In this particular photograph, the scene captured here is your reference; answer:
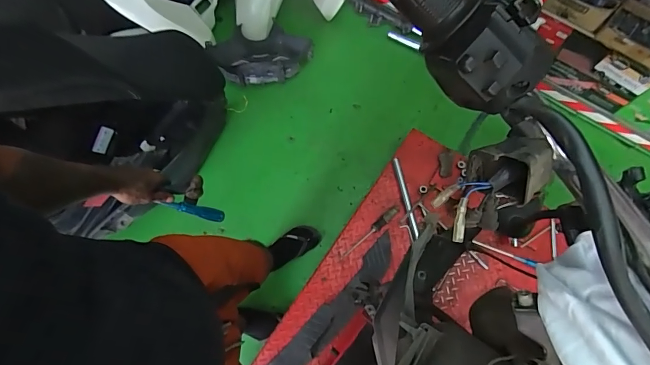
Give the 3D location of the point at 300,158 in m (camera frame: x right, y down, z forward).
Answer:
(-0.098, -0.094, 1.491)

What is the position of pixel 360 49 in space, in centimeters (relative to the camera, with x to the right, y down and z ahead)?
(15.3, -56.6, 159.6)

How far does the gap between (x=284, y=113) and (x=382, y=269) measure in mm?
740

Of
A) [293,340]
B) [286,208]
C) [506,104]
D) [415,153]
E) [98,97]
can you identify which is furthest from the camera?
[286,208]

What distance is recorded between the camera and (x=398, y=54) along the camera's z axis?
160.7cm

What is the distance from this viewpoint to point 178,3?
148.7 centimetres

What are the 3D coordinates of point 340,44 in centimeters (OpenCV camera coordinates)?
(6.8, -59.9, 162.2)

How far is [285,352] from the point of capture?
44.60 inches

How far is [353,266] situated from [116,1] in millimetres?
1266

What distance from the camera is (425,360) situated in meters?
0.336

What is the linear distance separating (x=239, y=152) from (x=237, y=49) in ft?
1.355

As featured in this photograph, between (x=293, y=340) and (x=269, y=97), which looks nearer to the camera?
(x=293, y=340)

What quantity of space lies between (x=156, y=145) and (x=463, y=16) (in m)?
1.435

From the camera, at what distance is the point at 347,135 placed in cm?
150.1

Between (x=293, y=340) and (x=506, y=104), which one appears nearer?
(x=506, y=104)

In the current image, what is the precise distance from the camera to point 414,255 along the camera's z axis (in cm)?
42.3

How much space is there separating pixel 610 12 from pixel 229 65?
1307 millimetres

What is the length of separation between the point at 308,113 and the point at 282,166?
0.794ft

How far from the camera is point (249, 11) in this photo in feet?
5.030

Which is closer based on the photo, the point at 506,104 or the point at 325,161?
the point at 506,104

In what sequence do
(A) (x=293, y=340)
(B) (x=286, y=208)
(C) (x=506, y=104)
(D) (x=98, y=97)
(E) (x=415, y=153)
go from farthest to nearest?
1. (B) (x=286, y=208)
2. (E) (x=415, y=153)
3. (A) (x=293, y=340)
4. (D) (x=98, y=97)
5. (C) (x=506, y=104)

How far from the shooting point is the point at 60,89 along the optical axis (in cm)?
80.1

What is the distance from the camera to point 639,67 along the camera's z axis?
1198 mm
